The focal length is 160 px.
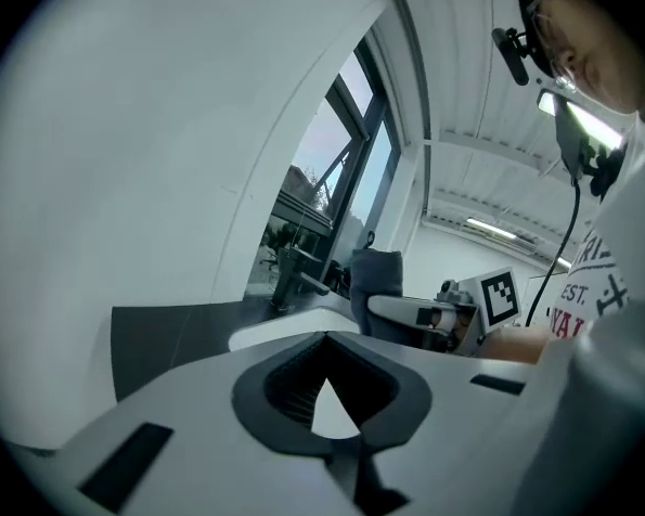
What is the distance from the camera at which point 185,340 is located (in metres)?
0.22

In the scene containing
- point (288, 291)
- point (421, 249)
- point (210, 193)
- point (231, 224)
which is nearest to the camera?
point (210, 193)

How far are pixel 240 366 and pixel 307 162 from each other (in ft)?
3.26

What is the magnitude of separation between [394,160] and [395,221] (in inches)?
40.54

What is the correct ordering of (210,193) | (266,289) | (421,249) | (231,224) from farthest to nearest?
1. (421,249)
2. (266,289)
3. (231,224)
4. (210,193)

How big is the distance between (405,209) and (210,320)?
3.04m

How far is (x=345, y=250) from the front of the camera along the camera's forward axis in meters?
1.82

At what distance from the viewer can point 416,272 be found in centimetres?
412.2

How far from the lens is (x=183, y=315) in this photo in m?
0.27

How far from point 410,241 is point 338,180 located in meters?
2.89

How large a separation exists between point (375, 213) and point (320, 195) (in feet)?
3.86

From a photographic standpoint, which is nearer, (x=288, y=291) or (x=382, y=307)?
(x=382, y=307)

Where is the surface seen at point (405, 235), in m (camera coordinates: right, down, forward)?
(1.435, -0.377, 2.621)

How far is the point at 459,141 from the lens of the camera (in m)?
1.44

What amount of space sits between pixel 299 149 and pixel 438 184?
3.30 metres

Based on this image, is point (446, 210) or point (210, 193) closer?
point (210, 193)

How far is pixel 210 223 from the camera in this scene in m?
0.31

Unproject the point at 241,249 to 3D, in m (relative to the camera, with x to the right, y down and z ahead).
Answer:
(-0.209, -0.020, 0.397)

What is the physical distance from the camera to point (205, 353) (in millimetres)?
215

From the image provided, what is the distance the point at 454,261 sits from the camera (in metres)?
3.72

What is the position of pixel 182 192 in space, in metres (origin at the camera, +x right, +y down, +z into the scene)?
(-0.265, -0.122, 0.242)

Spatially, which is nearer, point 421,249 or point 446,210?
point 446,210

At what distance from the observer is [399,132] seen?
150.4 centimetres
